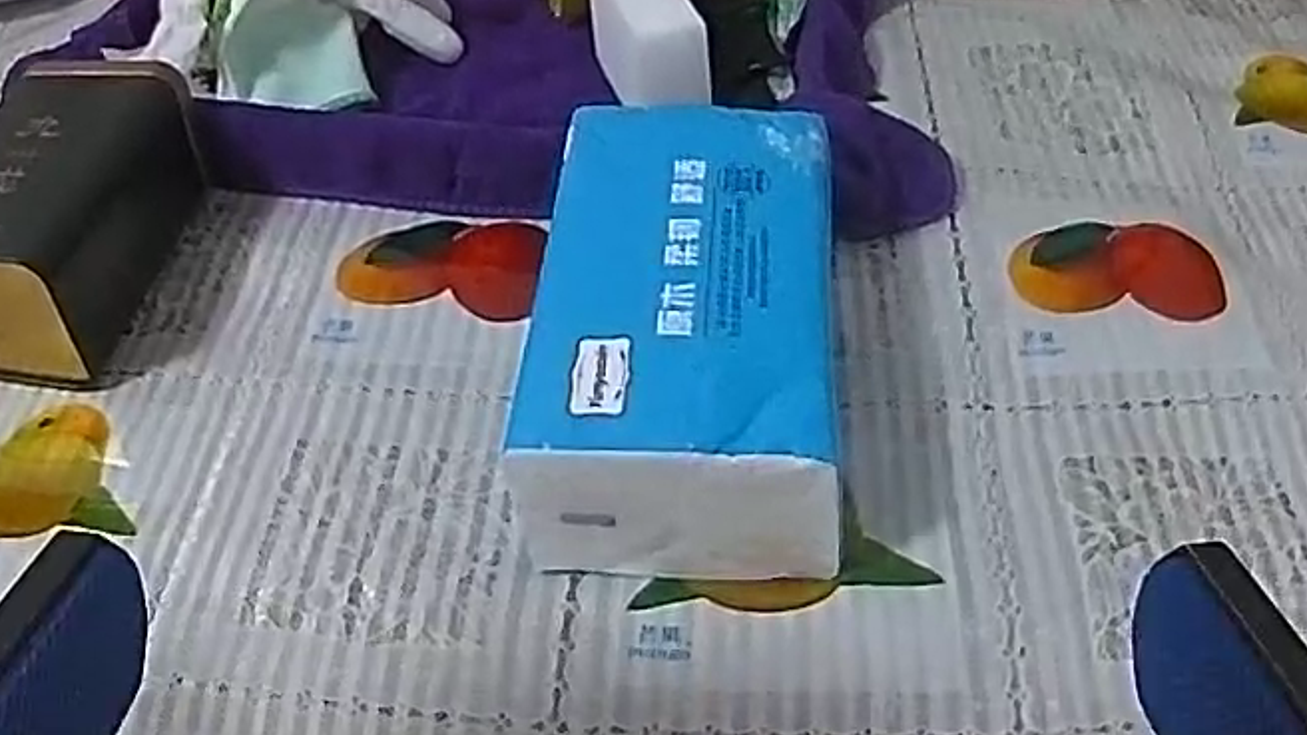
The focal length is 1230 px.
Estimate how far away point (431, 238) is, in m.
0.469
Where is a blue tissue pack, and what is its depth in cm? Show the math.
Pixel: (676, 379)
Endpoints: (526, 342), (833, 342)
Apparent span = 833 − 526 = 307 px
Real span ≈ 8.5 cm
Depth = focal length × real span ÷ apparent span = 1230 × 8.5 ÷ 307 = 34.1 cm
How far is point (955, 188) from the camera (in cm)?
47.1
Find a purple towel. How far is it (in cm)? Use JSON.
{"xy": [467, 136], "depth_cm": 45.9}
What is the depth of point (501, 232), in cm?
47.0
